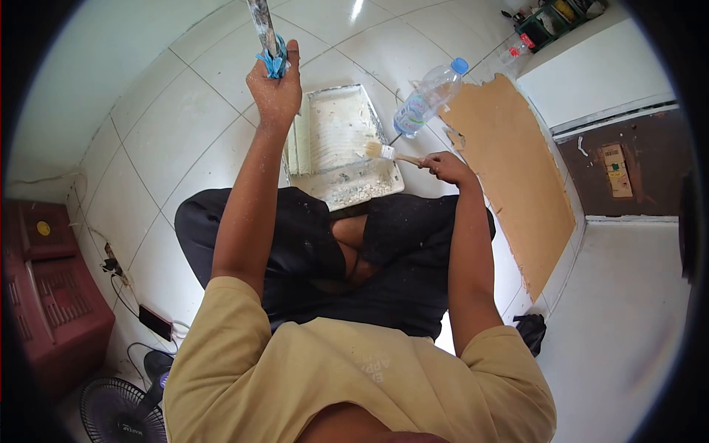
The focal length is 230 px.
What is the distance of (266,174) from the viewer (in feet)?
1.04

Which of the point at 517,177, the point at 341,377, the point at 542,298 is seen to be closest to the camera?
the point at 341,377

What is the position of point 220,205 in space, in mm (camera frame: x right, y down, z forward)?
(-231, -38, 355)

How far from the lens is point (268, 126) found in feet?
0.98

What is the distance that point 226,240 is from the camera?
12.06 inches

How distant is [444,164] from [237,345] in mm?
520

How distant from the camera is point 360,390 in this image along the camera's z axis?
201mm

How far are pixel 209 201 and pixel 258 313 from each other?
22.4 centimetres

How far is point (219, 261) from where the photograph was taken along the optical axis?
30.5cm

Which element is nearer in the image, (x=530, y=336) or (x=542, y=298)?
(x=530, y=336)

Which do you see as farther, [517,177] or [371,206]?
[517,177]

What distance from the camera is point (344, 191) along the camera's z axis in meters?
0.62

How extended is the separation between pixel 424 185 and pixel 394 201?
19.4 cm

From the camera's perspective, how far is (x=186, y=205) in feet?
1.10

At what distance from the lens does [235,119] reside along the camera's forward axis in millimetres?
569

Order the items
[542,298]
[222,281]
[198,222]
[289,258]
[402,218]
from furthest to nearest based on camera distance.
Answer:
[542,298] > [402,218] > [289,258] > [198,222] > [222,281]

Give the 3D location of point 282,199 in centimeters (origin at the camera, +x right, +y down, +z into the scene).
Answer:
(-14.7, -5.9, 47.1)

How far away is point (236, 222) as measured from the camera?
1.007 feet

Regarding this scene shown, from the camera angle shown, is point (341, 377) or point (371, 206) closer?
point (341, 377)

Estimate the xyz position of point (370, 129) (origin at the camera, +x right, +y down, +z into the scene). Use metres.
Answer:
(0.055, -0.279, 0.607)

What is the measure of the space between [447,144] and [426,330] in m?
0.57

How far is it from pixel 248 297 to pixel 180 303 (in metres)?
0.47

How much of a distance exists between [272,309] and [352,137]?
18.97 inches
